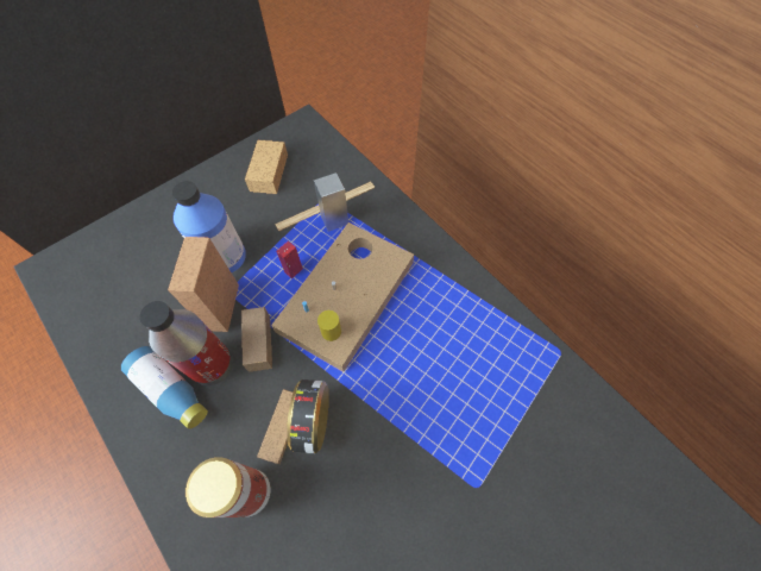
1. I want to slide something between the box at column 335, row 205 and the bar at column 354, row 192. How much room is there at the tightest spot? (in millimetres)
8 millimetres
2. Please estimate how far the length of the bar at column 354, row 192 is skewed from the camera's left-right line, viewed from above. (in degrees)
30 degrees
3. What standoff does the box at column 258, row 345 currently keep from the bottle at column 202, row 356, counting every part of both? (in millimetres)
22 millimetres
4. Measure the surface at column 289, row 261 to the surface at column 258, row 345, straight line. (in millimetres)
128 millimetres
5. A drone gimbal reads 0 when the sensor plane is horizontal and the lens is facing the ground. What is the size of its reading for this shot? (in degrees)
27 degrees
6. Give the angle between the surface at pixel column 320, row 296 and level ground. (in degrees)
0 degrees
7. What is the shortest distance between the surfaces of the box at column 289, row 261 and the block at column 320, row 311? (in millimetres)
25 millimetres
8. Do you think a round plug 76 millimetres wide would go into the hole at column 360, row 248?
nope
